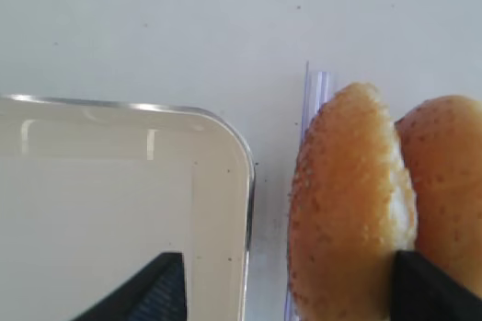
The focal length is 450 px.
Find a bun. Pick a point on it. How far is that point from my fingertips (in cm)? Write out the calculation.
Where the fingertips would meet: pixel (288, 282), depth ≈ 12.2 cm
Bun: pixel (353, 200), depth ≈ 11.5 cm
Forward = object depth − fingertip depth = 11.5 − 12.2 = -0.7 cm
Right of the fingertips ≈ 1.7 cm
Down from the fingertips ≈ -2.3 cm
Total distance = √(forward² + right² + down²) = √((-0.7)² + 1.7² + (-2.3)²) = 2.9 cm
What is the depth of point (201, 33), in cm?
21.2
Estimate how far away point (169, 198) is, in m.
0.221
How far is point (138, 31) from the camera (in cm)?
21.3
